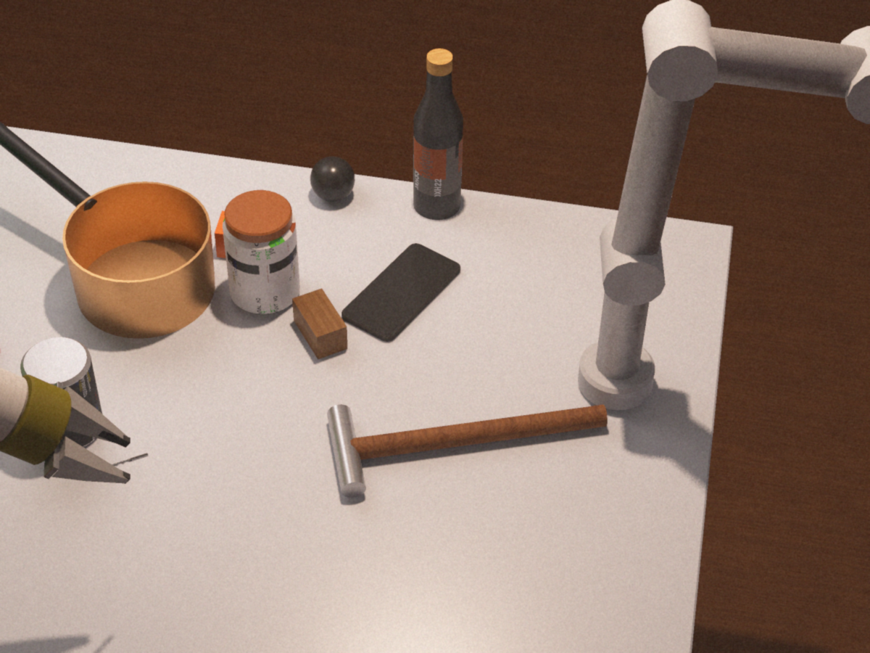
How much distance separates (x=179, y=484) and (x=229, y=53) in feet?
7.24

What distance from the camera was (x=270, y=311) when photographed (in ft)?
6.40

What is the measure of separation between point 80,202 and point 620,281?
66.0cm

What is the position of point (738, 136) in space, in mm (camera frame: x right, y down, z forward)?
(668, -418, 3651)

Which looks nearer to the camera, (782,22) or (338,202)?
(338,202)

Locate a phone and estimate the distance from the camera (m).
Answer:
[401,292], 1.976 m

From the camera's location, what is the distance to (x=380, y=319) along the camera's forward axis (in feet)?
6.38

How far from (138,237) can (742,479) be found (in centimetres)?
138.3

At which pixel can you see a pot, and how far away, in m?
(131,249), 2.025 m

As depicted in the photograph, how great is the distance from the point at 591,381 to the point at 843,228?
5.770 ft

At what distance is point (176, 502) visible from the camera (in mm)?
1767

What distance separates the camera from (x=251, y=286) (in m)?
1.92

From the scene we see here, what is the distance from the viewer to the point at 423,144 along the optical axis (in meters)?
1.99

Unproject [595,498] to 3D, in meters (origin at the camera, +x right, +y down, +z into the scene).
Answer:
(0.172, 0.184, 1.778)

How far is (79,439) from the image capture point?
1.80m

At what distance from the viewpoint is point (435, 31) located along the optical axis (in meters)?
3.90

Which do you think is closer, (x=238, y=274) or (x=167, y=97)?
(x=238, y=274)

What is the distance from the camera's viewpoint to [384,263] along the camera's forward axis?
2.02 metres

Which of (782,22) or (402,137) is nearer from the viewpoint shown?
(402,137)
